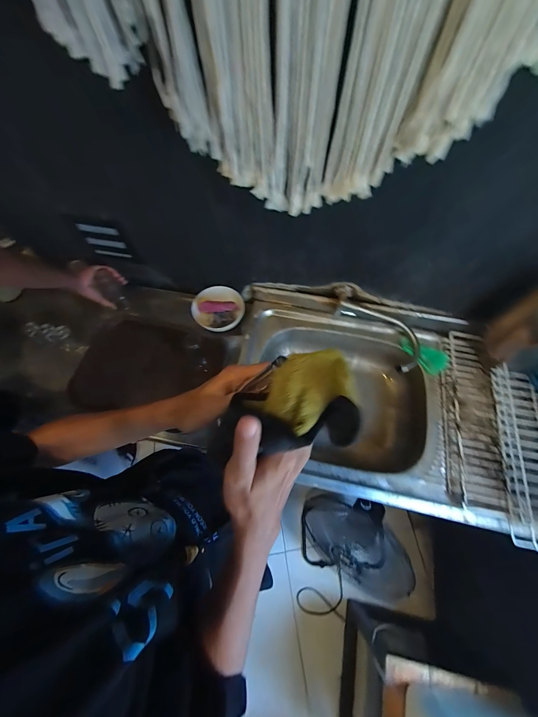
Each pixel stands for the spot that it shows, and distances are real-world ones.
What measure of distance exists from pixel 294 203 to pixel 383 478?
628mm

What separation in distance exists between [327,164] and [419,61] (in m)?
0.141

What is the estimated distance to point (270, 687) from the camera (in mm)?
1055

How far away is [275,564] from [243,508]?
128.5 cm

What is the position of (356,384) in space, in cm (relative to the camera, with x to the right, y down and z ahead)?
(28.9, 8.5, 90.4)

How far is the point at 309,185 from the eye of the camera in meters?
0.448

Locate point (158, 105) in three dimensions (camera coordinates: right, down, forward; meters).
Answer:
(-0.216, -0.495, 0.535)

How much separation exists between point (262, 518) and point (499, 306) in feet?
2.527

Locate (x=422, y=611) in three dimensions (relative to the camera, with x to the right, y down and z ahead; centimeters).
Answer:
(59.7, 98.6, 106.8)

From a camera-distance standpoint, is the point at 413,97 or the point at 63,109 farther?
the point at 63,109

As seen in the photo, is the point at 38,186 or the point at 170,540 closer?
the point at 170,540

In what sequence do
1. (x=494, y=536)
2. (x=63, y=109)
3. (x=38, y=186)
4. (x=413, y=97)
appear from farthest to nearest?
(x=494, y=536) > (x=38, y=186) > (x=63, y=109) > (x=413, y=97)

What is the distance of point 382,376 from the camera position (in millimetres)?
852

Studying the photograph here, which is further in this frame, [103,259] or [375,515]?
[375,515]

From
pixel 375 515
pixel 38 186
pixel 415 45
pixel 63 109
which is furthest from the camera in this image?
pixel 375 515

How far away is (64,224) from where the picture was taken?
86.3cm

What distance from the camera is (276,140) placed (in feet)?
1.293

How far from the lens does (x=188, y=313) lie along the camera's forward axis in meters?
0.864

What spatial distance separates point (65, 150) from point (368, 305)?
0.854 metres

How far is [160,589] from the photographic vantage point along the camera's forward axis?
0.854 ft

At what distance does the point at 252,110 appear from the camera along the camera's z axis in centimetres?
37.2

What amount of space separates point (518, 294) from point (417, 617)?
1.226 metres

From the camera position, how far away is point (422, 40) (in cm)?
29.0
